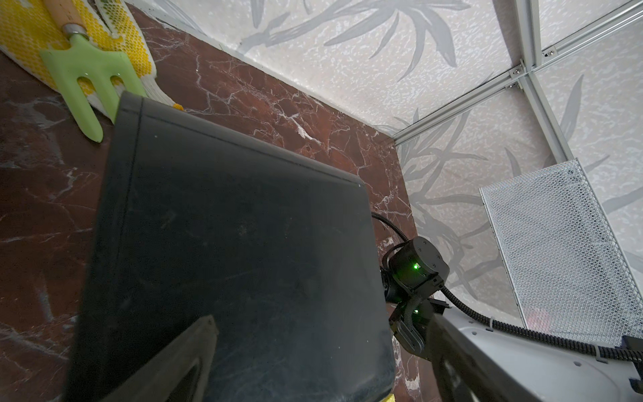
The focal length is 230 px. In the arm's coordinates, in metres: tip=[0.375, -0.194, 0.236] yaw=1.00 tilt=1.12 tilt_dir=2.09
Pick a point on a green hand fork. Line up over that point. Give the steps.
Green hand fork: at (88, 73)
Going straight down, the gripper lands at: (272, 325)
Gap right in the image ≈ -0.142 m
Gap up in the image ≈ 0.220 m
Image right, in the arm's axes = (cos(yaw), sin(yaw)) = (cos(1.00), sin(1.00)) = (0.540, 0.841)
Image up, in the arm's axes = (-sin(yaw), cos(yaw)) = (-0.841, 0.540)
Move = gap right × image right + gap up × image up = -0.142 × (0.540, 0.841) + 0.220 × (-0.841, 0.540) = (-0.262, -0.001) m
Goal = tip + move = (0.375, -0.194) + (-0.262, -0.001) = (0.113, -0.195) m
Length of the move = √((-0.262)² + (-0.001)²) = 0.262 m
Lined up before moving (within 0.02 m)? 0.262 ≥ 0.02, so no
